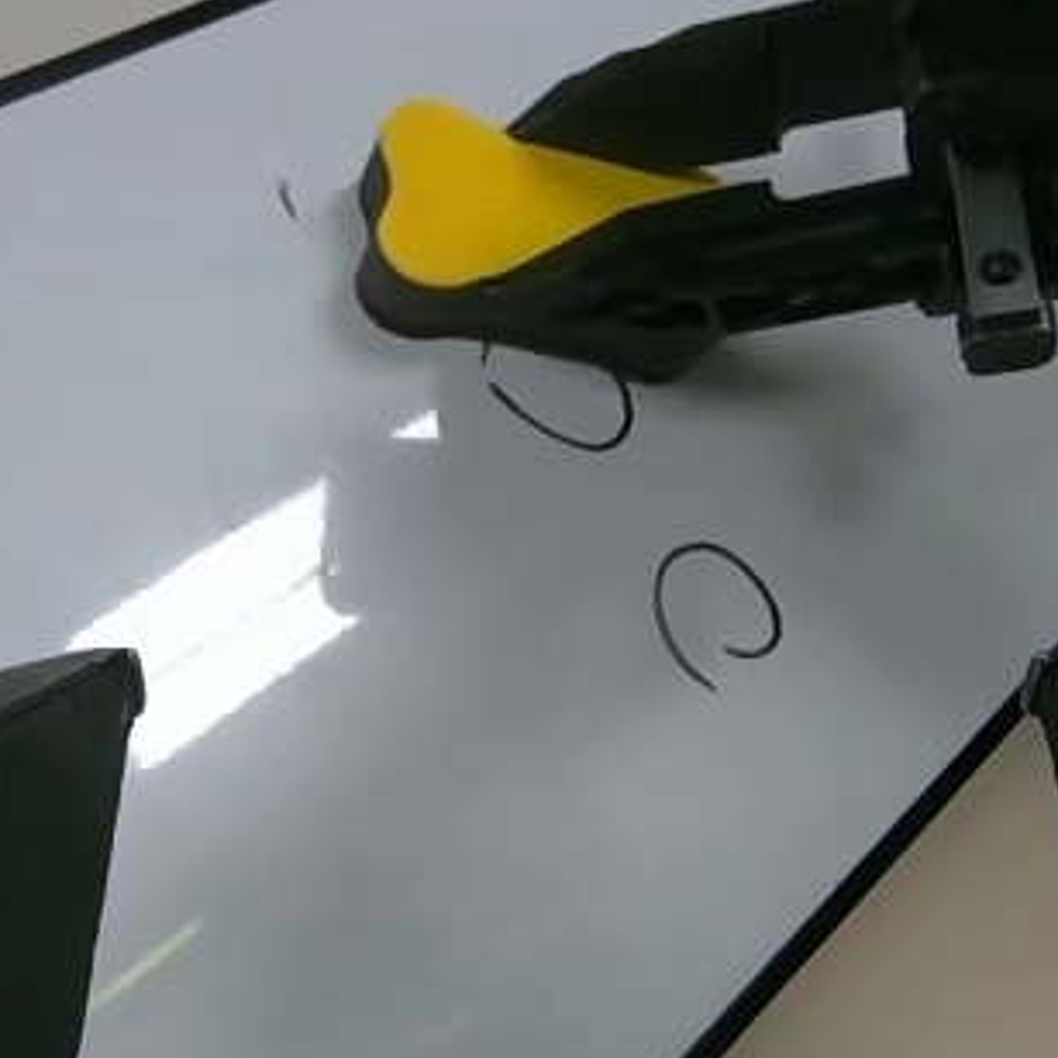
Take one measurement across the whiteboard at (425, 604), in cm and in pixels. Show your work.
True size ≈ 19.4 cm
Edge pixels: (6, 85), (749, 1004)
Size in pixels = √((749 - 6)² + (1004 - 85)²) = 1182 px
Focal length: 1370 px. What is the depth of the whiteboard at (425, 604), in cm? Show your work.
Depth = focal length × true size / size in pixels = 1370 × 19.4 / 1182 = 22.5 cm
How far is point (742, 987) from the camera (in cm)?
21.8
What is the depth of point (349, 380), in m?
0.230
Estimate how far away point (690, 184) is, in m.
0.244
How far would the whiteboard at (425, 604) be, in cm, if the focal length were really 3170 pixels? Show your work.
Depth = focal length × true size / size in pixels = 3170 × 19.4 / 1182 = 52.0 cm
